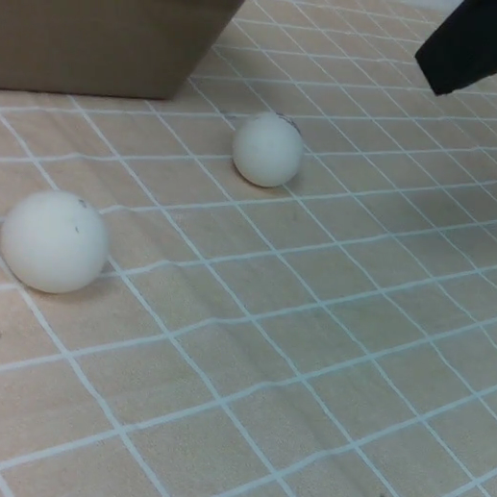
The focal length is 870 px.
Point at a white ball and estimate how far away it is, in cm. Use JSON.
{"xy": [56, 238], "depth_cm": 32.1}
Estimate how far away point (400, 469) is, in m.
0.366
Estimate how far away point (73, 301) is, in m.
0.346
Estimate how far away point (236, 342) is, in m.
0.374
